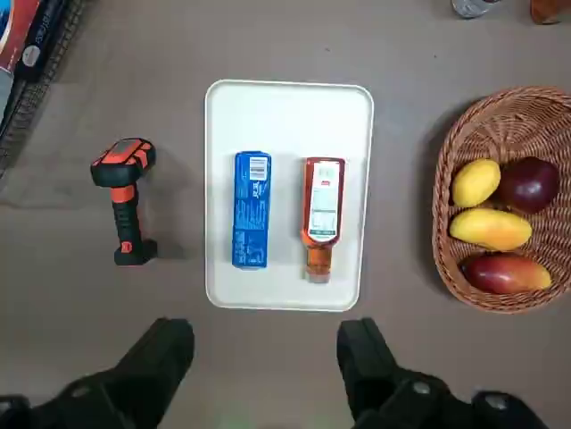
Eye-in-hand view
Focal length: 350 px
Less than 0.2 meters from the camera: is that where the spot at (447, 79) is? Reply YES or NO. NO.
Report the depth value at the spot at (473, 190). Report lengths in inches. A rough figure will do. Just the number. 21
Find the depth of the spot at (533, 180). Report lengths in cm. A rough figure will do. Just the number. 50
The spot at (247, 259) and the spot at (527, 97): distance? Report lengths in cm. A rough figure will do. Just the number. 47
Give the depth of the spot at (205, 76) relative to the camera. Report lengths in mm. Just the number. 539
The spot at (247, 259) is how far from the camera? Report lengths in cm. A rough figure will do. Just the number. 53
